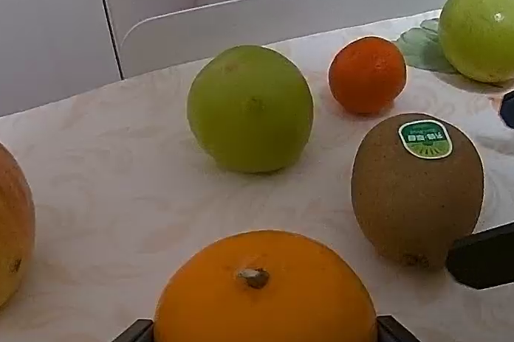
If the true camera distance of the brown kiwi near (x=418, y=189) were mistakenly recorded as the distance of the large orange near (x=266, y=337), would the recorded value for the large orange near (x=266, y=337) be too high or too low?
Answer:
Too high
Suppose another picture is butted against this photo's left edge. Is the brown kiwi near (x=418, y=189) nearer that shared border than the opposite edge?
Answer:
No
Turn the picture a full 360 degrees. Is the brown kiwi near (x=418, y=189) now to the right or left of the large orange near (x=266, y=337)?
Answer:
Right
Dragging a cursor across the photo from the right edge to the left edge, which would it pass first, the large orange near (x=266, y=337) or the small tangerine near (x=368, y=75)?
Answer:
The small tangerine
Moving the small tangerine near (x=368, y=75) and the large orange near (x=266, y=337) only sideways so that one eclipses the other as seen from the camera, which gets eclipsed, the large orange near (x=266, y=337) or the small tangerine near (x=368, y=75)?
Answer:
The small tangerine
